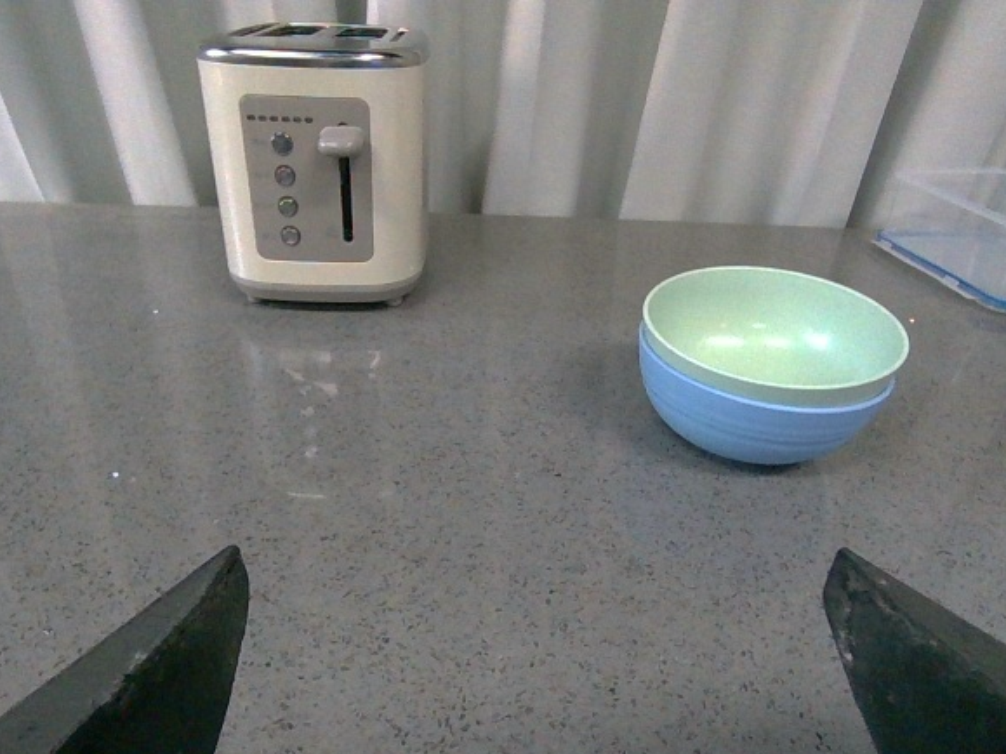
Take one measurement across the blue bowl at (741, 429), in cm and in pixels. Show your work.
Actual size ≈ 10.6 cm
Opposite edges: (645, 383), (859, 431)
Apparent size = √((859 − 645)² + (431 − 383)²) = 219 px
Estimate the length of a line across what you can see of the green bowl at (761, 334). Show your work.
Actual size ≈ 12.9 cm
Opposite edges: (644, 314), (904, 357)
Apparent size = √((904 − 644)² + (357 − 314)²) = 264 px
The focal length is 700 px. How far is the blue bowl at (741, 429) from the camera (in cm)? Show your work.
Depth = focal length × actual size / apparent size = 700 × 10.6 / 219 = 33.9 cm
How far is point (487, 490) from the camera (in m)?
0.351
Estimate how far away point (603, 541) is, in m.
0.322
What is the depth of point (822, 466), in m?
0.378
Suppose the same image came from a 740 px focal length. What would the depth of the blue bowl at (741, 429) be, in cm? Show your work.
Depth = focal length × actual size / apparent size = 740 × 10.6 / 219 = 35.8 cm
